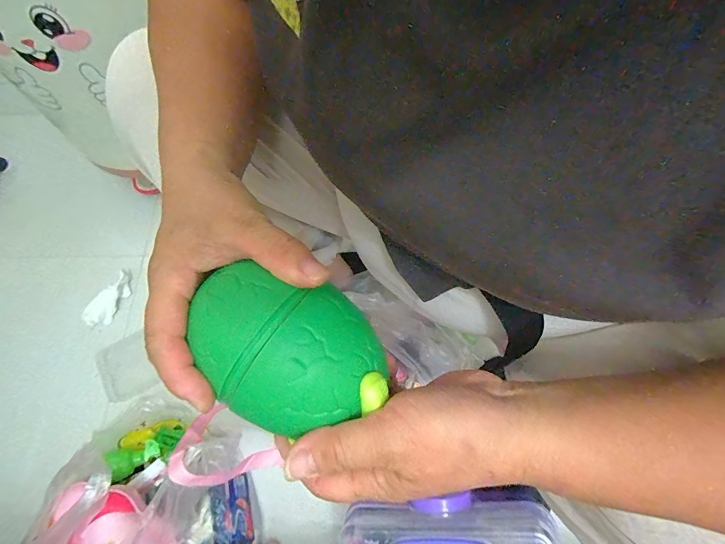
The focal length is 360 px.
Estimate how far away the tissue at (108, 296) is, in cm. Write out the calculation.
Edge pixels: (132, 275), (84, 323)
True size ≈ 12.4 cm
Size in pixels = sqrt((132 - 84)^2 + (323 - 275)^2) = 68 px
Distance = focal length * true size / size in pixels = 360 * 12.4 / 68 = 65.6 cm
